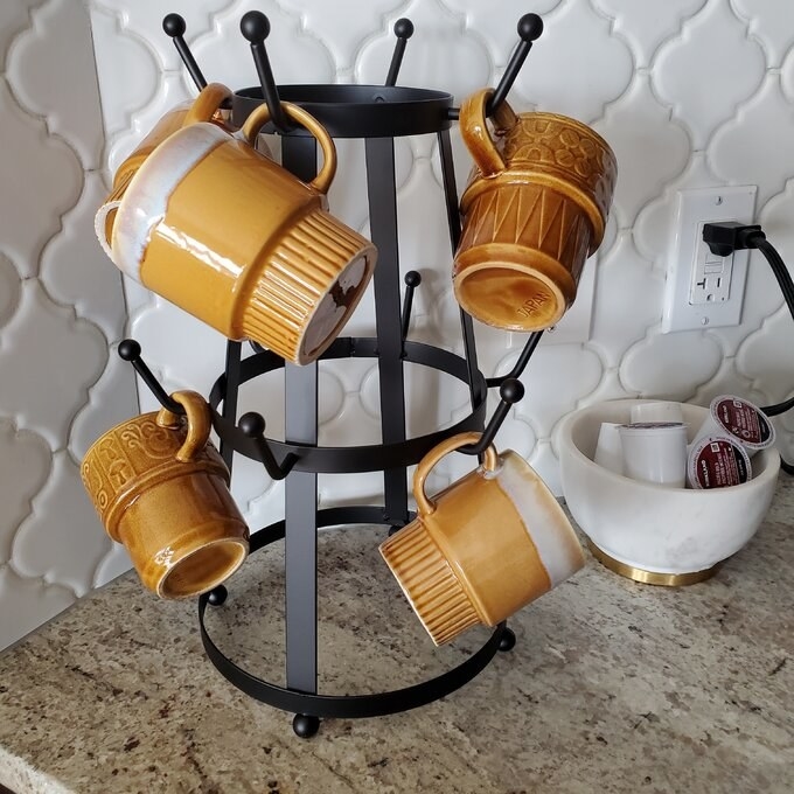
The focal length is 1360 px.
The white marble bowl width?
142 millimetres
Find the true width of the rack bottom ring at (343, 702).
175 millimetres
Width across the outlet cover plate at (703, 264), please.
61 millimetres
which one is more distant the white marble bowl or the rack top ring at (357, 108)
the white marble bowl
Guess the length of the outlet cover plate at (703, 264).
113 millimetres
The rack bottom ring at (343, 702) — depth?
852 millimetres
